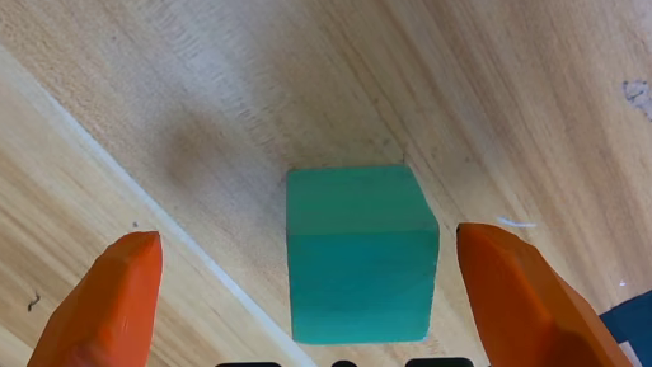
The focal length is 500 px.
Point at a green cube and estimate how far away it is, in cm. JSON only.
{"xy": [361, 224], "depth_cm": 13.4}
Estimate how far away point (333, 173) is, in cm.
16.2
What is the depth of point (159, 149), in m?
0.163
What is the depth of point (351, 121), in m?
0.157
